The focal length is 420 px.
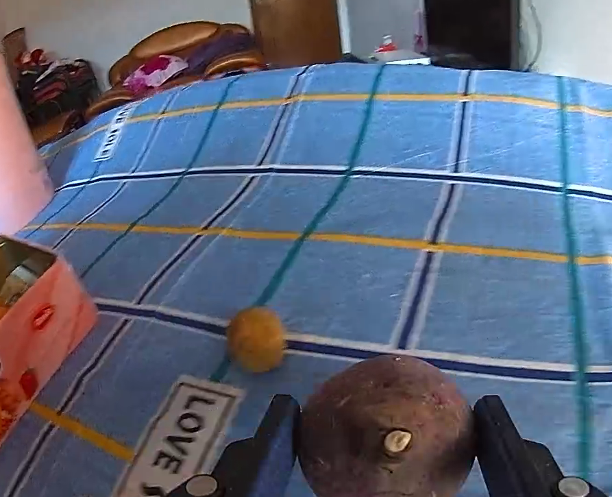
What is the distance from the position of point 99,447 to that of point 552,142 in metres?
0.336

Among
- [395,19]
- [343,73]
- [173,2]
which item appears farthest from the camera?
[173,2]

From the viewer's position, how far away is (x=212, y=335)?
204 mm

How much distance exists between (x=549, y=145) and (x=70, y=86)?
4117 millimetres

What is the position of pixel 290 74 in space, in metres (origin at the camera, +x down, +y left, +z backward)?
(-0.167, 0.020, -0.383)

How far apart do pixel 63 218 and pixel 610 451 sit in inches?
18.32

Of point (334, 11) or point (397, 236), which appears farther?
point (334, 11)

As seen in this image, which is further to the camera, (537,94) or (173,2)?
(173,2)

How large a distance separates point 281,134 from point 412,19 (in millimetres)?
2531

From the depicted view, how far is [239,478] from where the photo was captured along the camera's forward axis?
7.6 centimetres

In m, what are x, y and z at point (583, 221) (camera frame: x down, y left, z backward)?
(-0.021, -0.167, -0.217)

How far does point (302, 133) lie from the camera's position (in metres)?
0.343

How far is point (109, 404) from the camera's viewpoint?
0.179 meters

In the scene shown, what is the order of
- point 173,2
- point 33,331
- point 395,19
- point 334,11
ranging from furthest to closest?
point 334,11, point 173,2, point 395,19, point 33,331

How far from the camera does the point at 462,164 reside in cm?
28.2

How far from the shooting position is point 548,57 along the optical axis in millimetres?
1249

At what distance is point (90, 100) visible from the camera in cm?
350.3

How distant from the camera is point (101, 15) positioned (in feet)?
10.881

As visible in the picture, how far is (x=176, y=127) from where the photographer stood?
1.347 feet

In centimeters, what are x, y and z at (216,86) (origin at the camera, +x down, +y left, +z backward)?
(-17.1, 9.9, -41.6)

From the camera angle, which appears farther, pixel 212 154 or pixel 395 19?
pixel 395 19

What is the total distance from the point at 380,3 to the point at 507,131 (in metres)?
3.169

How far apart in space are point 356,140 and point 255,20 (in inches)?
164.30
